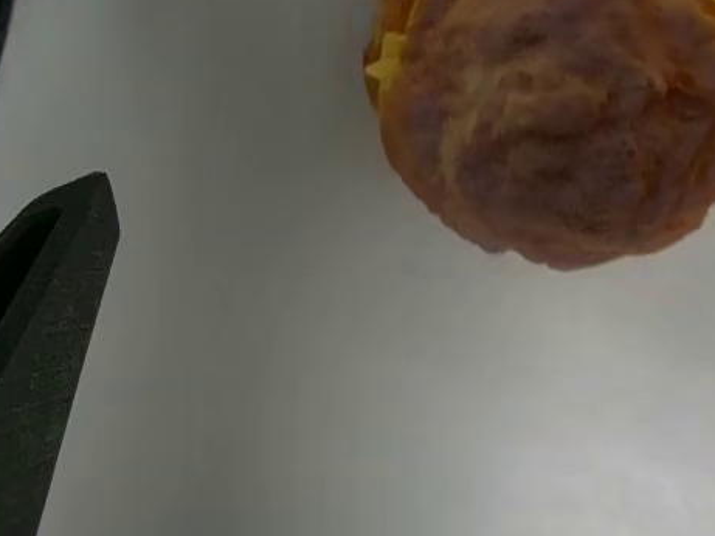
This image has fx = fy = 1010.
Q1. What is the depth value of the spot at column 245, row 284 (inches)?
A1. 9.2

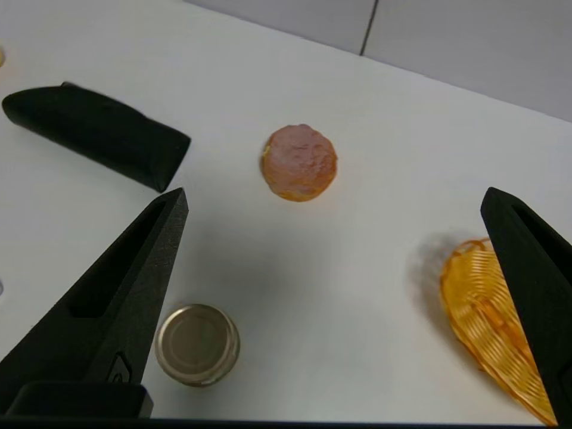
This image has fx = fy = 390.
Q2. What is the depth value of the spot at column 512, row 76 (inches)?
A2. 17.3

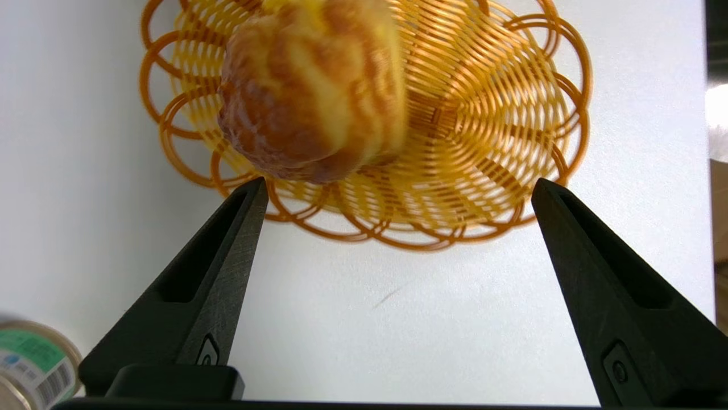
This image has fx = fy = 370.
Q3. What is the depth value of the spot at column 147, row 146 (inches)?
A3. 8.0

